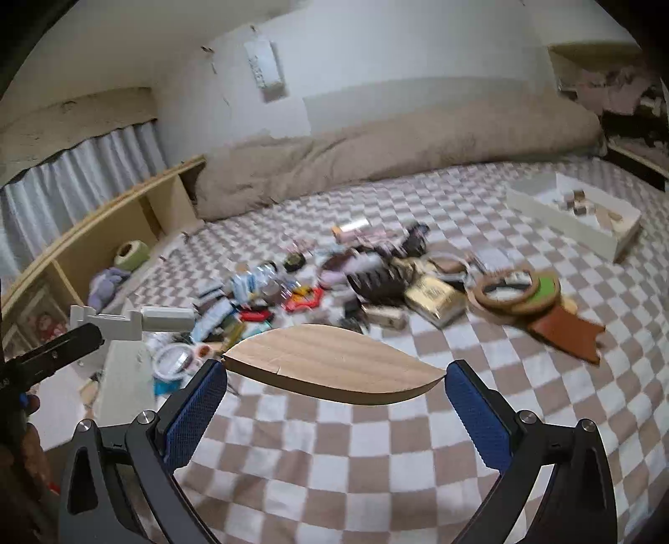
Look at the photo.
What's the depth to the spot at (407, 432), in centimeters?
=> 21.3 centimeters
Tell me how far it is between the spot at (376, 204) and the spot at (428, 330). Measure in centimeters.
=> 47.6 centimeters
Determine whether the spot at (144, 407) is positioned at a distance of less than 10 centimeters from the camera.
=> No
